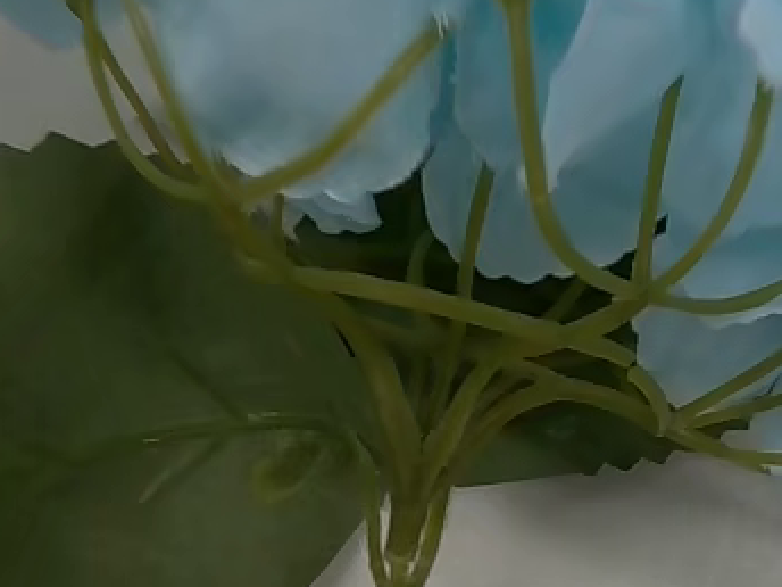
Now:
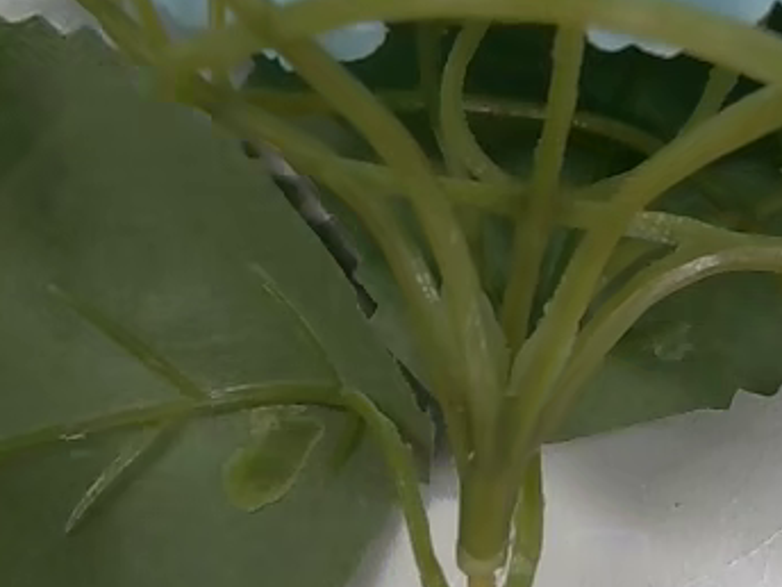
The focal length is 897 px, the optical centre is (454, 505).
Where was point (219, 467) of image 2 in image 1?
[250, 469]
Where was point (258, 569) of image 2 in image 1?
[271, 542]
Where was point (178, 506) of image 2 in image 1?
[219, 493]
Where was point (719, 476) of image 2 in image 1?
[598, 506]
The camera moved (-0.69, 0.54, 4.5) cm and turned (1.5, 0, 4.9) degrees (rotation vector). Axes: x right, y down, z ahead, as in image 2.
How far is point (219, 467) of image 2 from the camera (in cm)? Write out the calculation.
In image 1: (250, 469)
Lens distortion: small
Without the rotation = (250, 469) rotated by (-1.5, 0, -4.9) degrees = (249, 510)
Shift in y = 510 - 467 = 43 px
Pixels from centre = 510 - 505 = 5 px
Depth = (focal length * move down - pixels from centre * move ahead) / shift = (897 * 0.54 - 5 * 4.5) / 43 = (484.38 - 22.5) / 43 = 461.88 / 43 = 10.7 cm
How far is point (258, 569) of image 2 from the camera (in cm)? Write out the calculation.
In image 1: (271, 542)
Lens distortion: small
Without the rotation = (271, 542) rotated by (-1.5, 0, -4.9) degrees = (276, 581)
Shift in x = 276 - 258 = 18 px
Pixels from centre = 276 - 454 = -178 px
Depth = (focal length * move right - pixels from centre * move ahead) / shift = (897 * (-0.69) - (-178) * 4.5) / 18 = (-618.93 - (-801)) / 18 = 182.07 / 18 = 10.1 cm
